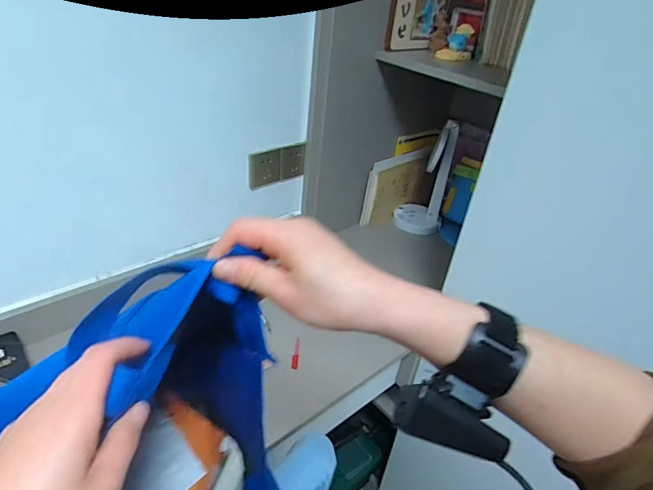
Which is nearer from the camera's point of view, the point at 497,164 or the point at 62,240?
the point at 497,164

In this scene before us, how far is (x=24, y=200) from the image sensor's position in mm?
883

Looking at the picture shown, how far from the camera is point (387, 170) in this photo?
4.075 ft

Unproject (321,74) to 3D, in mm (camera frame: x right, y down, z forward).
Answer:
(-12, -389, 982)

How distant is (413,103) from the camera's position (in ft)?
3.950

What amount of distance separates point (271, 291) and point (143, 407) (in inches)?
4.34

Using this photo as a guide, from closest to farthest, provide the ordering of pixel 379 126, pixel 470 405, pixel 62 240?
pixel 470 405 → pixel 62 240 → pixel 379 126

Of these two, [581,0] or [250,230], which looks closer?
[250,230]

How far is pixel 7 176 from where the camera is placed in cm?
85.9

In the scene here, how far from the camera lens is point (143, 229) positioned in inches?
40.38

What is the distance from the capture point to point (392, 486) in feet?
4.406

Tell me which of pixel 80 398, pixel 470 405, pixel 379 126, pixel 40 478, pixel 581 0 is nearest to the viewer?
pixel 40 478

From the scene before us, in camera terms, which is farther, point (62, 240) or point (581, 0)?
point (62, 240)

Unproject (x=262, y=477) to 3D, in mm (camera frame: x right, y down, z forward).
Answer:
(-51, 183, 338)

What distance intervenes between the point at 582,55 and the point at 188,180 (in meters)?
0.866

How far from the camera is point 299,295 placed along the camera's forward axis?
27.6 centimetres

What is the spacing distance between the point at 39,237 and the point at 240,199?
1.482ft

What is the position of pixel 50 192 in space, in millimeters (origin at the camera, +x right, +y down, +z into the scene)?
(-588, -112, 915)

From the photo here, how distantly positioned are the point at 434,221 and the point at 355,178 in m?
0.290

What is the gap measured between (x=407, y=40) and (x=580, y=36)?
0.565 meters

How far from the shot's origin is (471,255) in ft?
2.852

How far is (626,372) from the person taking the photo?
25.6 cm

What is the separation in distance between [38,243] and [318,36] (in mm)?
746
